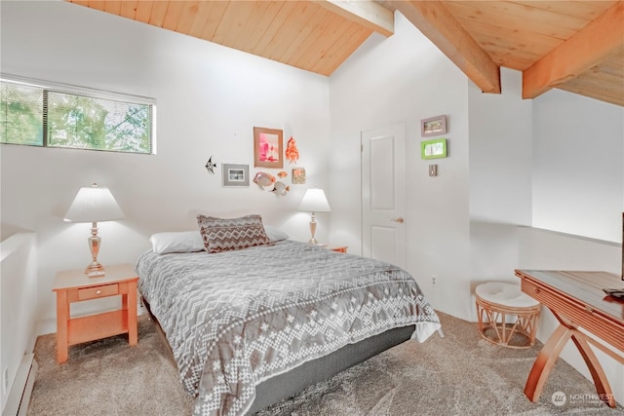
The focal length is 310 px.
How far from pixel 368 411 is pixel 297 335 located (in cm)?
62

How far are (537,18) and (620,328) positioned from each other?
6.47 ft

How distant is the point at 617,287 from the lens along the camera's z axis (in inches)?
56.3

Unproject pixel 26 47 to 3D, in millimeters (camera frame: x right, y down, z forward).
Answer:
(-2379, -1342, 2549)

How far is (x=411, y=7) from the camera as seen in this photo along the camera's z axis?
1977mm

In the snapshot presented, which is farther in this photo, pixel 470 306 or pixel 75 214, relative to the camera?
pixel 470 306

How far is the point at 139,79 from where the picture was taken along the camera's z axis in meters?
3.05

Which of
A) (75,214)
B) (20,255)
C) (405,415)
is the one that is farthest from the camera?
(75,214)

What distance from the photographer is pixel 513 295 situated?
8.14ft

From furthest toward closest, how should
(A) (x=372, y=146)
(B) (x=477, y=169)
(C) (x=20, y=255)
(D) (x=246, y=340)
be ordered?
(A) (x=372, y=146) → (B) (x=477, y=169) → (C) (x=20, y=255) → (D) (x=246, y=340)

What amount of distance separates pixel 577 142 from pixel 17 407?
496 cm

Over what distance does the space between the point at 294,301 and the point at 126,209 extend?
225cm

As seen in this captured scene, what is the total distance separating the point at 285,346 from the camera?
1456mm

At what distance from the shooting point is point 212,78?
11.4 feet

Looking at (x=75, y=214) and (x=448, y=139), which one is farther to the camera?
(x=448, y=139)

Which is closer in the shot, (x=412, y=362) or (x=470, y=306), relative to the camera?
(x=412, y=362)

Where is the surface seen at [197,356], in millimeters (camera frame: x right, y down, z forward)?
(-505, 653, 1347)

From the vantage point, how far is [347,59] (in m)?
4.16

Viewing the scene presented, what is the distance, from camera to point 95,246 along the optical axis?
2.55 meters

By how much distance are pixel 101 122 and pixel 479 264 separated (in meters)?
3.80

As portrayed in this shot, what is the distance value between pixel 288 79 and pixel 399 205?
7.21 ft

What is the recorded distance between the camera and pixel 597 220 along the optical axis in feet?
10.5

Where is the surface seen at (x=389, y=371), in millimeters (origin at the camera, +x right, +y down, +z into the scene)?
(512, 1083, 2020)
